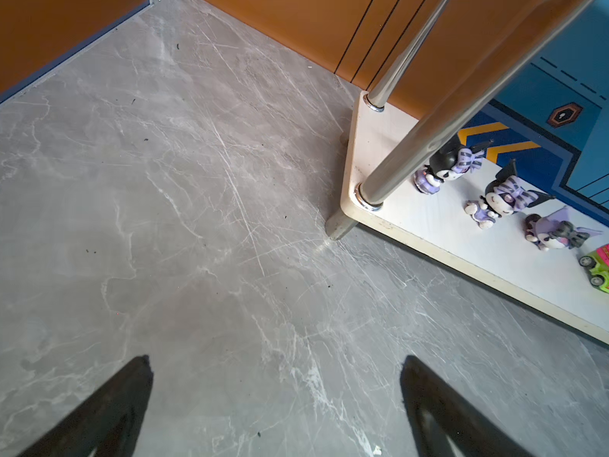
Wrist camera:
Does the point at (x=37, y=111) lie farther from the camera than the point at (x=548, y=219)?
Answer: no
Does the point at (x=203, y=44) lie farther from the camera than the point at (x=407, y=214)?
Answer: yes
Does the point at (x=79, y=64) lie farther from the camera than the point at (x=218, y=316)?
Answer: yes
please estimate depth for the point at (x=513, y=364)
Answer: 32.5 cm
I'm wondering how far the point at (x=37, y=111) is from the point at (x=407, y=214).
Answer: 36.6 cm
